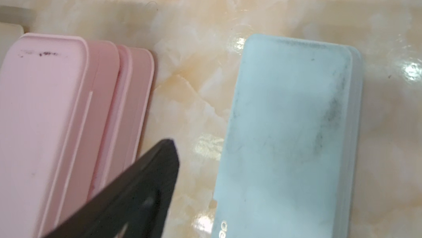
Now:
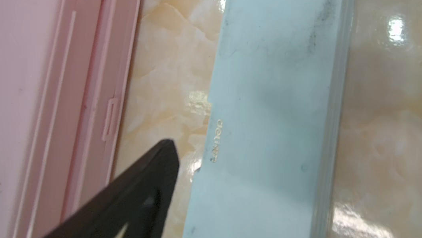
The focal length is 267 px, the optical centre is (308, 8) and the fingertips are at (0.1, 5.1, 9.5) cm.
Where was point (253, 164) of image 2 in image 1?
out of view
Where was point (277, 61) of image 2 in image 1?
[283, 160]
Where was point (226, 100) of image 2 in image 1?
[231, 199]
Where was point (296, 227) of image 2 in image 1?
out of view
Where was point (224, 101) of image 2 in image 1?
[230, 200]
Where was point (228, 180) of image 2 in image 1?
out of view
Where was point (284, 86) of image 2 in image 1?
[291, 189]
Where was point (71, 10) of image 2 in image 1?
[88, 91]
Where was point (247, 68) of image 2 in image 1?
[253, 166]
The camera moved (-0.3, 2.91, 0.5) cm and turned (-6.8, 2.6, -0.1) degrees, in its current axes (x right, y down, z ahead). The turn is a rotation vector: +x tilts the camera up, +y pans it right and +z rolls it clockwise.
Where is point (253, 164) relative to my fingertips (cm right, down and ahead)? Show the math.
Match in image 1: out of view, so can't triangulate
Depth ~ 12.8 cm
Right of the camera ~ -2.7 cm
Down from the camera ~ 7.0 cm
Offset = (right, down, depth) - fingertips = (-2.7, 7.0, 12.8) - (0.1, 5.1, 9.5) = (-2.8, 1.9, 3.3) cm
Would closing now pinch that exact spot? no
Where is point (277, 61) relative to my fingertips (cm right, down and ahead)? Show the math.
Match in image 1: (283, 160)
Lens distortion: small, but non-square pixels can throw off triangulation
Depth ~ 13.2 cm
Right of the camera = (x - centre x) * depth / focal length = (277 - 308) * 13.2 / 267 = -1.5 cm
Down from the camera = (y - centre y) * depth / focal length = (61 - 8) * 13.2 / 267 = 2.6 cm
Offset = (right, down, depth) - fingertips = (-1.5, 2.6, 13.2) - (0.1, 5.1, 9.5) = (-1.6, -2.5, 3.7) cm
Would closing now pinch that exact spot? no
